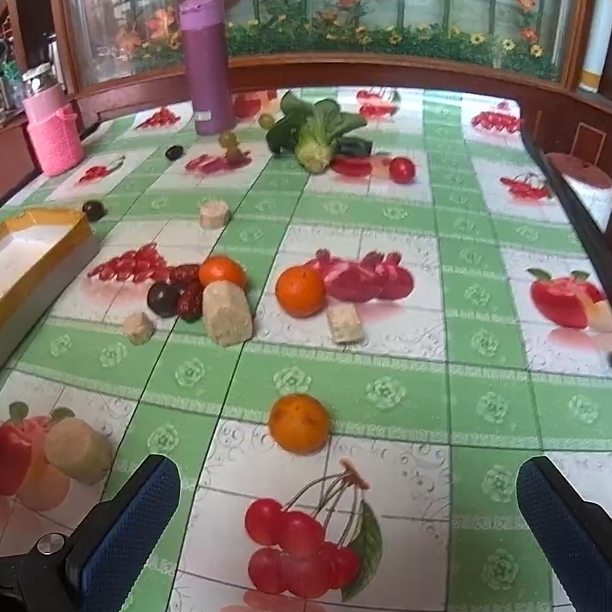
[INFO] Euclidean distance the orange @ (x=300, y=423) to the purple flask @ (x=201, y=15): 21 inches.
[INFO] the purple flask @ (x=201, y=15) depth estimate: 15 inches.
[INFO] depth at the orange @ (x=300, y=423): 8 inches.
